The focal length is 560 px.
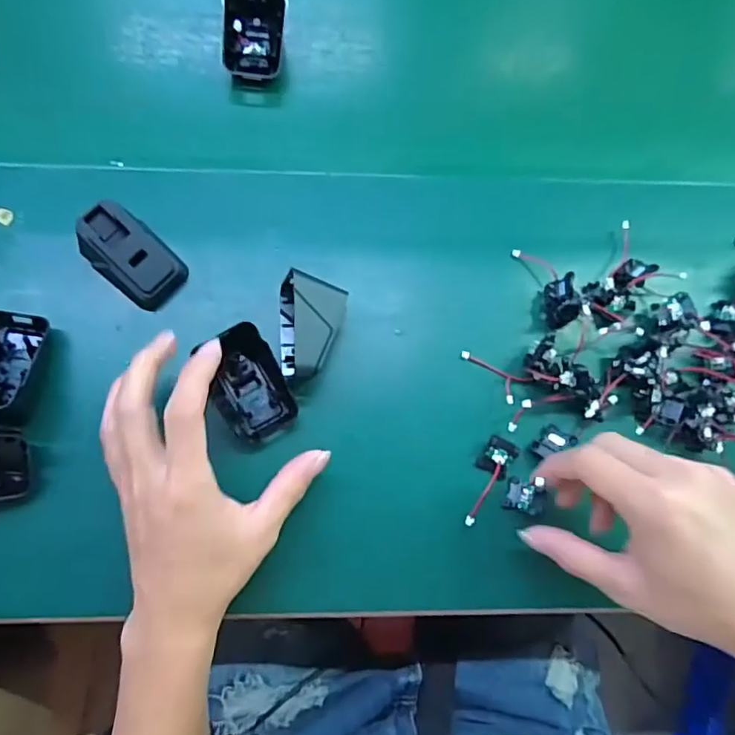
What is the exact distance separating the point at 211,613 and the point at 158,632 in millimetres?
28

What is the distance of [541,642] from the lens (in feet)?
1.56

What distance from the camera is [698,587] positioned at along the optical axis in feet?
0.87

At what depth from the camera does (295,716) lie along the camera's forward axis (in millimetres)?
434

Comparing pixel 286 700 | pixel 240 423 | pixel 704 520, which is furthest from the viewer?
pixel 286 700

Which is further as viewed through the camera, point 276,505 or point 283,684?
point 283,684

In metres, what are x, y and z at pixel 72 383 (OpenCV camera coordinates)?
(-0.195, 0.011, 0.359)

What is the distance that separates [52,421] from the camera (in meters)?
0.35

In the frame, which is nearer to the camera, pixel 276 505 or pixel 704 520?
pixel 704 520

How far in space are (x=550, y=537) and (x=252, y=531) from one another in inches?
6.65

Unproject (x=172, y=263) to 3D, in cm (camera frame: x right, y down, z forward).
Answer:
(-12.8, -6.7, 36.3)

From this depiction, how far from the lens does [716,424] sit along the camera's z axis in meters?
0.37

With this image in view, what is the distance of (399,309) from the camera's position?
393mm

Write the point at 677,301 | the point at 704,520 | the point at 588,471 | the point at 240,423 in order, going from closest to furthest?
1. the point at 704,520
2. the point at 588,471
3. the point at 240,423
4. the point at 677,301

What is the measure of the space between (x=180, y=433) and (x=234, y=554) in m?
0.07

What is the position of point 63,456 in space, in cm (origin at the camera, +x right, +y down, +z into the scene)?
(-19.6, 5.7, 34.9)

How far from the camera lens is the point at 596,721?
1.558 feet

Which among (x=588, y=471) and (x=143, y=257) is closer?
(x=588, y=471)

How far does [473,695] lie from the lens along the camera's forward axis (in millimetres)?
463

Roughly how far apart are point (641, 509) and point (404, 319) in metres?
0.19

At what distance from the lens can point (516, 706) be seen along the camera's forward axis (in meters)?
0.46

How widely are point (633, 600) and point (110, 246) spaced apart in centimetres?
35.9

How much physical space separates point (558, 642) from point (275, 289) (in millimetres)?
375
